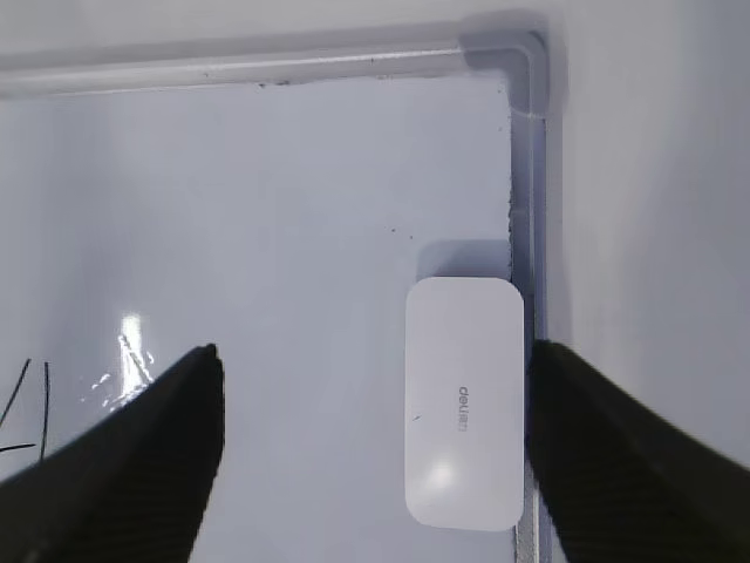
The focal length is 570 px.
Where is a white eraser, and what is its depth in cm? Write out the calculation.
Pixel: (464, 321)
Endpoints: (463, 528), (465, 278)
Apparent size = sqrt((465 - 463)**2 + (528 - 278)**2) = 250 px
True size ~ 13.6 cm
Distance = focal length * true size / apparent size = 570 * 13.6 / 250 = 31.0 cm
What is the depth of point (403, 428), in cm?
33.8
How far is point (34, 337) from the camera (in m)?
0.376
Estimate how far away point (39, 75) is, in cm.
37.1
